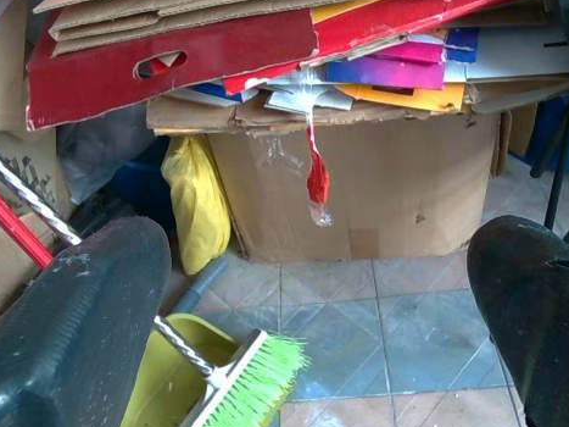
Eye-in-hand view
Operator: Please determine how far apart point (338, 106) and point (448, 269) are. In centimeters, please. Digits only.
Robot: 52.9
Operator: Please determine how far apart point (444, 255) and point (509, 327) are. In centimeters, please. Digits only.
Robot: 89.1
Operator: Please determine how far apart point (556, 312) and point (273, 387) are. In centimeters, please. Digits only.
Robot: 78.0
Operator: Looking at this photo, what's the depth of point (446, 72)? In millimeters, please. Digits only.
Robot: 468
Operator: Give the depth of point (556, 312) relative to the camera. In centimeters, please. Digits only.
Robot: 7.1
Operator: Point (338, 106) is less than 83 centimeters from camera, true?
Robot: Yes
